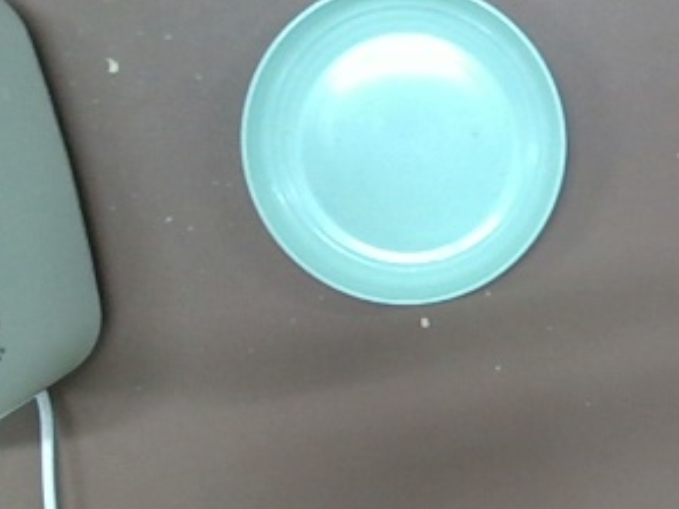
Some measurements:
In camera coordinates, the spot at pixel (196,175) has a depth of 601 mm.
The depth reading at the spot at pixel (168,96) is 594 mm.
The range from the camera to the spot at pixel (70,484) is 648 mm.
